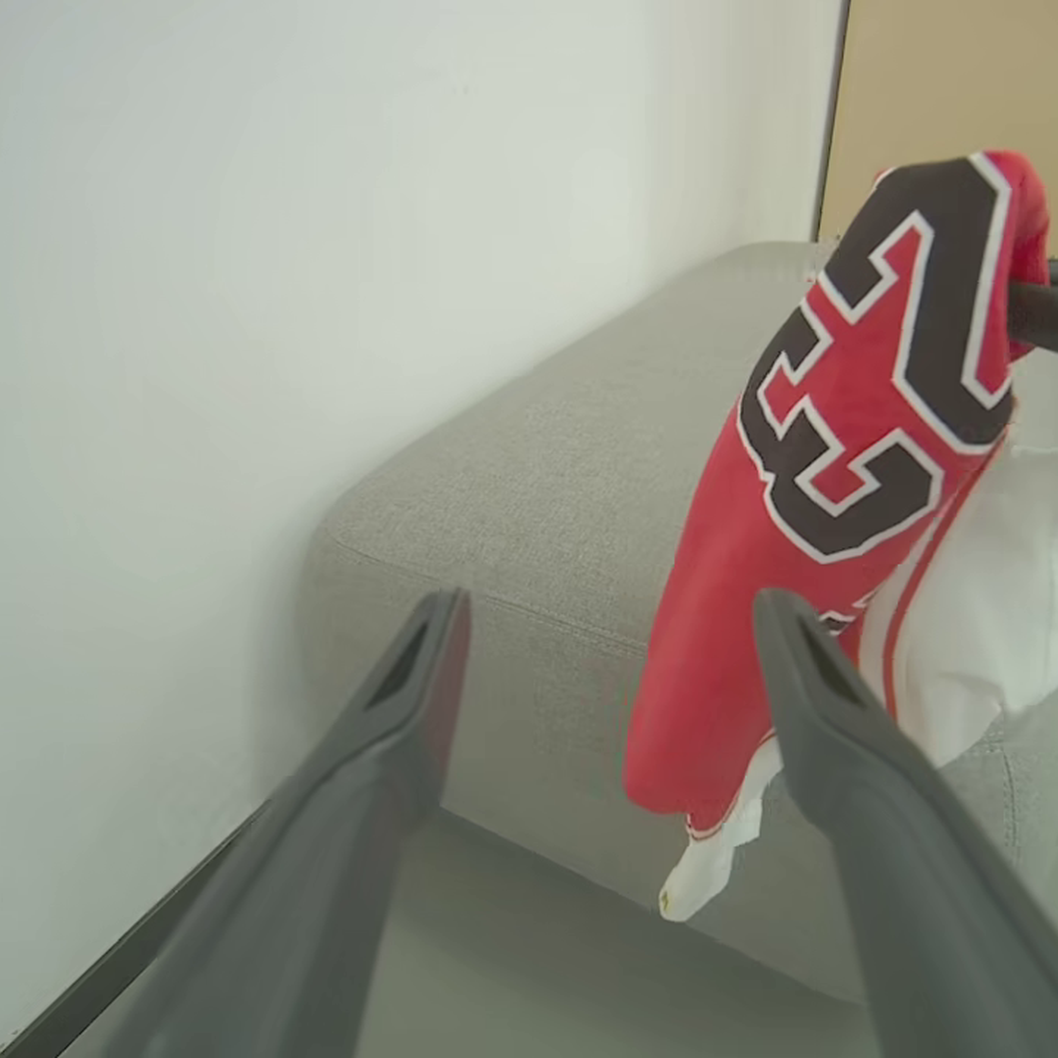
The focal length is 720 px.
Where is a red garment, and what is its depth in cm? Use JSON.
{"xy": [866, 428], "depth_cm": 17.8}
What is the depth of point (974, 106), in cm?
165.4
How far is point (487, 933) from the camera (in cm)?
60.7
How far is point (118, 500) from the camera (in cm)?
46.6
